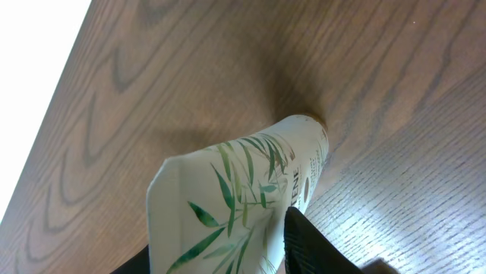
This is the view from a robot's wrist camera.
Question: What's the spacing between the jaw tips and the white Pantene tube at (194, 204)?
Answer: 39 mm

